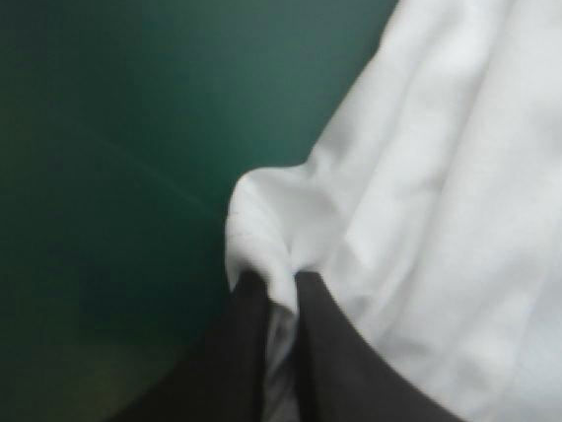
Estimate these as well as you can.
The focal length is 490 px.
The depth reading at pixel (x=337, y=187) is 125 mm.
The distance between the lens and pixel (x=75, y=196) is 131 mm.
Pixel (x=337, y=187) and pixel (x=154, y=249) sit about 51 mm from each other.
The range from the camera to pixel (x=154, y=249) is 131 mm.
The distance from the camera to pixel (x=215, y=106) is 130 mm.
